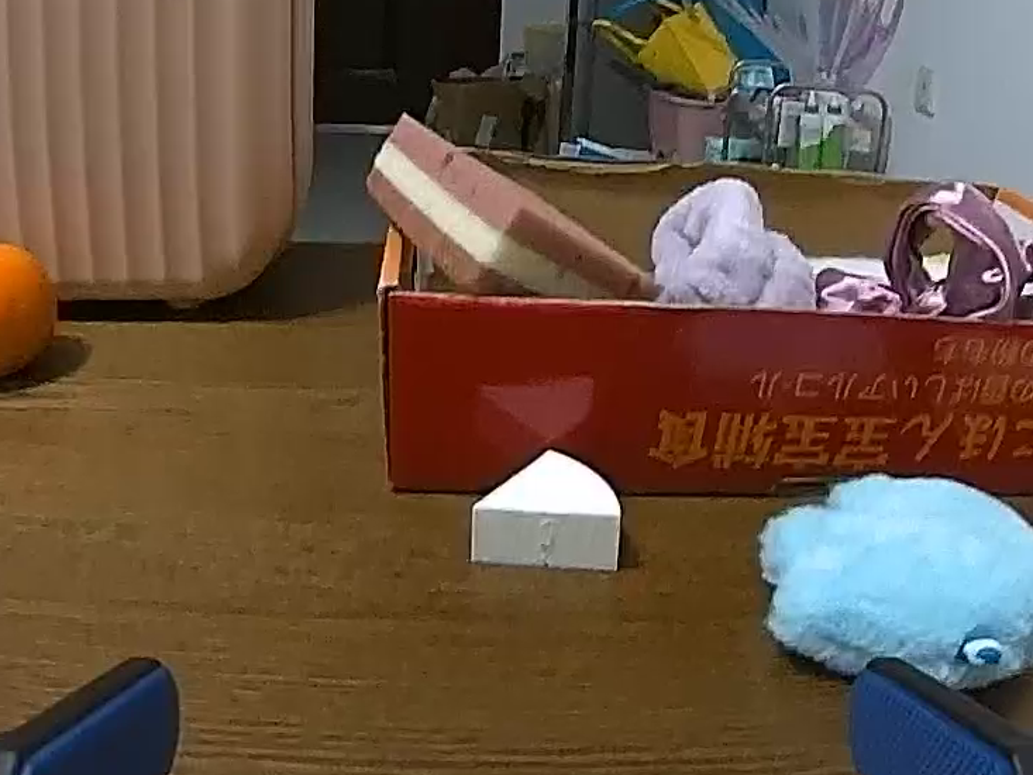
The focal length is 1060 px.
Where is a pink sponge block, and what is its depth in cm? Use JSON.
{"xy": [482, 221], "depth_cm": 32.6}
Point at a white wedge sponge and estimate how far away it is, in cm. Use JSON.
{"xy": [548, 520], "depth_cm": 31.1}
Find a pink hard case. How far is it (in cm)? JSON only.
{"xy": [17, 59], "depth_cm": 42.2}
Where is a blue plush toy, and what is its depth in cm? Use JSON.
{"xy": [912, 581], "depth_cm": 25.9}
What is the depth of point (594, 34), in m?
2.902
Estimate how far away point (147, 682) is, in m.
0.125
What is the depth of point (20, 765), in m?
0.096
